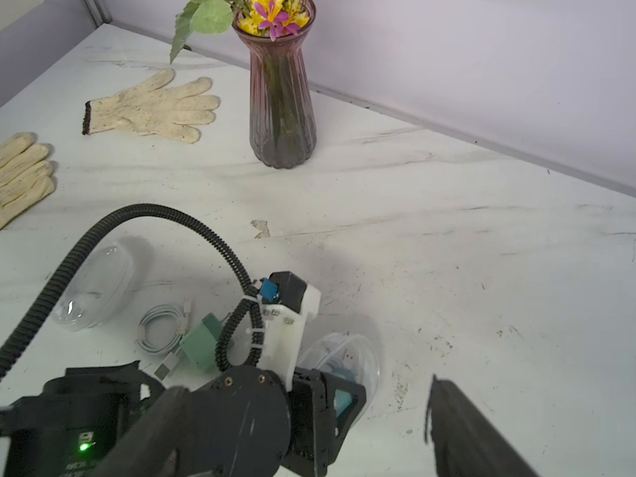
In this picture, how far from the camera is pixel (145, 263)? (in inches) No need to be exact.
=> 18 inches.
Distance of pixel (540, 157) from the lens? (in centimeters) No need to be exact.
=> 58 centimeters.
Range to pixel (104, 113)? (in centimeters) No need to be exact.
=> 57 centimeters.
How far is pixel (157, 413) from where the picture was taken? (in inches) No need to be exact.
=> 3 inches.
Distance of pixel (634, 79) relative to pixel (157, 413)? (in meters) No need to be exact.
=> 0.61 meters.
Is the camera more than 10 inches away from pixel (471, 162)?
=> Yep.
